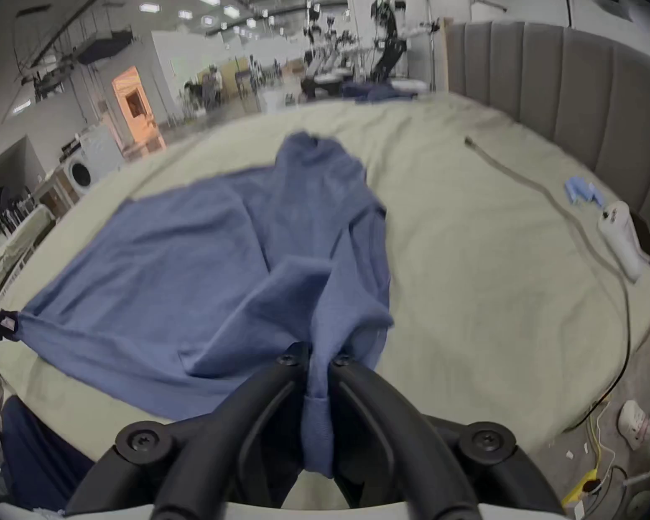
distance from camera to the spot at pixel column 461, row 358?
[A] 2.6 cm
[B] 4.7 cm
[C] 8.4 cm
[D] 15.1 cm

D

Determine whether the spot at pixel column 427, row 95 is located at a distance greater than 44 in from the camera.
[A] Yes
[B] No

B

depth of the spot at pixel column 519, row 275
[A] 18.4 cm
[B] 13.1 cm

A

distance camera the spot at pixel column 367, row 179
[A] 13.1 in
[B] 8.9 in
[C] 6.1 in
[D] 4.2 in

A

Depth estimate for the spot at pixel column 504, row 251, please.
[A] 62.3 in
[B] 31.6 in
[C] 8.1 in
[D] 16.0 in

C

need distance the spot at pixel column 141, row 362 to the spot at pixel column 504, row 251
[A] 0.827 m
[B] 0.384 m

B

